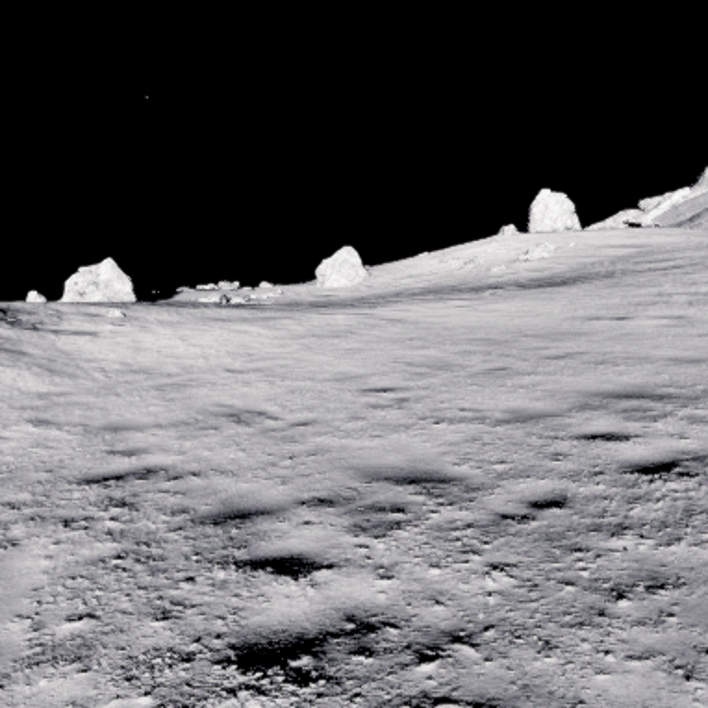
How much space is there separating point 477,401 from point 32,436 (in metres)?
6.41

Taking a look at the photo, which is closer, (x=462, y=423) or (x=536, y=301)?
(x=462, y=423)

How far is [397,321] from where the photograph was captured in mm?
17549

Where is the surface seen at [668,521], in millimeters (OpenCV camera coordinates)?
(2459, 1324, 4460)

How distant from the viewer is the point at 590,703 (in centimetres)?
261

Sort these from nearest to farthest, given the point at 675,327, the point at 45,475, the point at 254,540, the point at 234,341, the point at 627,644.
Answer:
1. the point at 627,644
2. the point at 254,540
3. the point at 45,475
4. the point at 675,327
5. the point at 234,341

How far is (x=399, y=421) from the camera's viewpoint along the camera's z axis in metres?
8.03

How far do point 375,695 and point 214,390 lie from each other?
27.9 feet

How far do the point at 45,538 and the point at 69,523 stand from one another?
31 cm

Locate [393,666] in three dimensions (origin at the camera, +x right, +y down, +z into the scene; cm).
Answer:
(22, 173, 306)

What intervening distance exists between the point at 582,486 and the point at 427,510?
1483mm

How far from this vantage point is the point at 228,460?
7033 millimetres

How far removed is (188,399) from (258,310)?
10729mm

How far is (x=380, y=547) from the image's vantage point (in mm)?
4484

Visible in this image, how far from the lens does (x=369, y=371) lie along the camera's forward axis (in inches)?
449

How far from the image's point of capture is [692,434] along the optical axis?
6.43 meters

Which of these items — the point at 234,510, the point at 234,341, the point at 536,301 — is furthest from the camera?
the point at 536,301

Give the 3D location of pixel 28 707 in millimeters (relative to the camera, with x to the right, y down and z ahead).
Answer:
(-1753, 1901, 2972)

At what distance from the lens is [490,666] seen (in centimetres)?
297

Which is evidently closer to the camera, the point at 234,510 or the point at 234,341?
the point at 234,510

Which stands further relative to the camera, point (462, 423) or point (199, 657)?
point (462, 423)

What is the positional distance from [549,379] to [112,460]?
263 inches

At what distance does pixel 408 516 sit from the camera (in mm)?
5016
